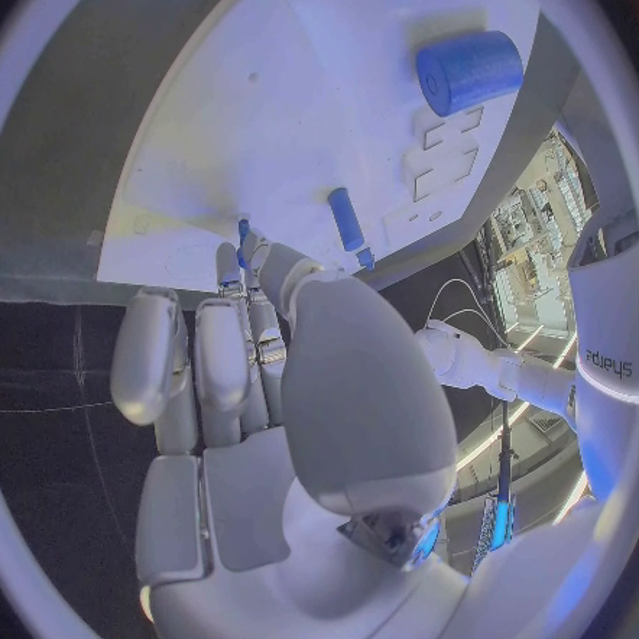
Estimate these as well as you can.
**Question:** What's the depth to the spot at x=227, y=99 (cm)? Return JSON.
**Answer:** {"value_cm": 6.3}

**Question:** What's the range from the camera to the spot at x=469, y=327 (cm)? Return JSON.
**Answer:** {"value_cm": 67.9}

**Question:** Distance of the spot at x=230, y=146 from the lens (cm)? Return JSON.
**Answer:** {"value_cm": 8.7}

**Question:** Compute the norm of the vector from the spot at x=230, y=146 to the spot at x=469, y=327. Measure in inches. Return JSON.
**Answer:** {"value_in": 35.4}

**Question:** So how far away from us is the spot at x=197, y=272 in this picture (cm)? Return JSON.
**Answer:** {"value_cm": 19.1}

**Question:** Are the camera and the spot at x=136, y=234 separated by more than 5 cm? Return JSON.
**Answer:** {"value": true}

